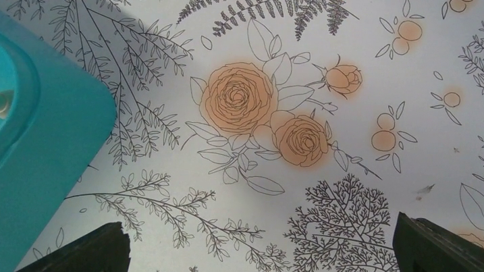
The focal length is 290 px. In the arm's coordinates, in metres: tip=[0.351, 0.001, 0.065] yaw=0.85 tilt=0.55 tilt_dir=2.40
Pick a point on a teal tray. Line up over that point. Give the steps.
Teal tray: at (36, 148)
Where the gripper would land: (267, 211)
Error right in the image ≈ -0.092 m
Error up in the image ≈ 0.031 m
Image right, in the arm's axes = (cos(yaw), sin(yaw)) = (cos(0.85), sin(0.85)) = (0.660, 0.751)
Image up, in the arm's axes = (-sin(yaw), cos(yaw)) = (-0.751, 0.660)
Move = error right × image right + error up × image up = -0.092 × (0.660, 0.751) + 0.031 × (-0.751, 0.660) = (-0.084, -0.049) m
Target = tip + move = (0.351, 0.001) + (-0.084, -0.049) = (0.267, -0.048) m
Length of the move = √((-0.084)² + (-0.049)²) = 0.097 m
Already lined up (within 0.02 m)? 0.097 ≥ 0.02, so no
